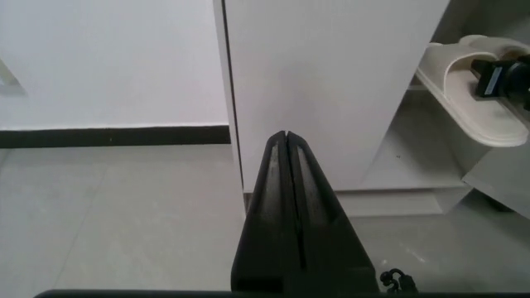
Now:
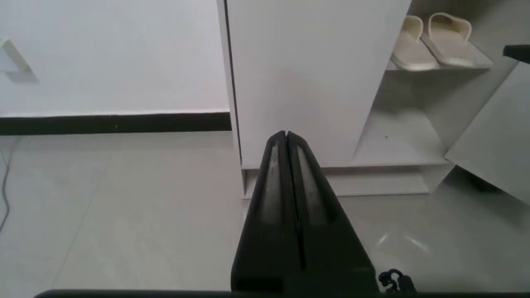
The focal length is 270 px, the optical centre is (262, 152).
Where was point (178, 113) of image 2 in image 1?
[176, 127]
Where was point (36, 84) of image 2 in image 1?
[25, 98]
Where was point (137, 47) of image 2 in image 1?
[130, 59]
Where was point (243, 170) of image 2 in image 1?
[245, 193]
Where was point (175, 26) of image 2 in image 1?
[171, 37]
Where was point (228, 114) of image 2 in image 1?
[227, 126]
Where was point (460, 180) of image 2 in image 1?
[477, 199]
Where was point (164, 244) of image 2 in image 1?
[159, 271]
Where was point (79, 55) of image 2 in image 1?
[69, 66]
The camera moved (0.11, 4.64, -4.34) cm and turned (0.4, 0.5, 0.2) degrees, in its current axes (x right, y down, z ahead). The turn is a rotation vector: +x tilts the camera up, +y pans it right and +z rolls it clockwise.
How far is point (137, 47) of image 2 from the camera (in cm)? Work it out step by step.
Same point in image 1: (130, 59)
Lens distortion: small
Without the rotation = (130, 59) rotated by (-0.4, -0.5, -0.2) degrees = (127, 61)
Disparity in y = 61 - 47 = 14 px
Pixels from centre = 61 - 152 = -91 px
Depth = (focal length * move down - pixels from centre * move ahead) / disparity = (270 * 4.64 - (-91) * (-4.34)) / 14 = (1252.8 - 394.94) / 14 = 857.86 / 14 = 61.3 cm
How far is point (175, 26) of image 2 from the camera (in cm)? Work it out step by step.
Same point in image 1: (171, 37)
Lens distortion: small
Without the rotation = (171, 37) rotated by (-0.4, -0.5, -0.2) degrees = (168, 39)
Disparity in y = 39 - 26 = 13 px
Pixels from centre = 39 - 152 = -113 px
Depth = (focal length * move down - pixels from centre * move ahead) / disparity = (270 * 4.64 - (-113) * (-4.34)) / 13 = (1252.8 - 490.42) / 13 = 762.38 / 13 = 58.6 cm
